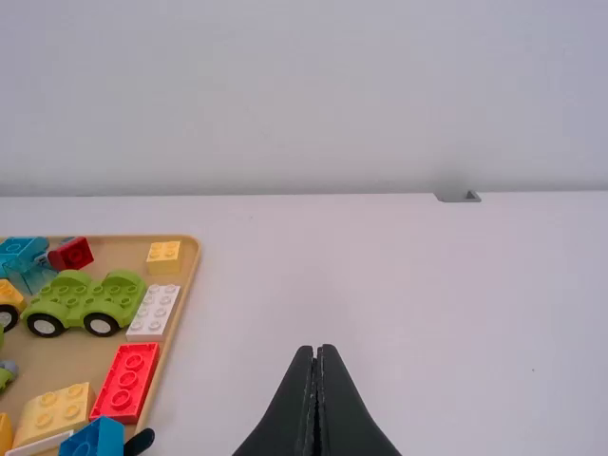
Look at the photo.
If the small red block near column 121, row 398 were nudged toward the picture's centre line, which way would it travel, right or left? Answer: right
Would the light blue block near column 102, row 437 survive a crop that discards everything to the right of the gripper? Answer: yes
